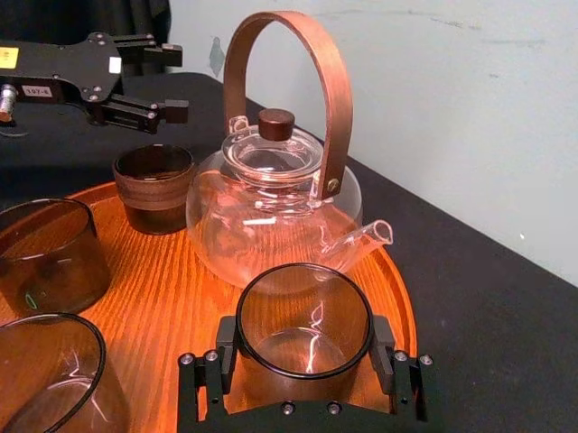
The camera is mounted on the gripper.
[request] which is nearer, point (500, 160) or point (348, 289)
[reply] point (348, 289)
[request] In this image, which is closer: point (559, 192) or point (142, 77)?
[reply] point (559, 192)
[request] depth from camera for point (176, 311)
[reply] roughly 10.3 inches
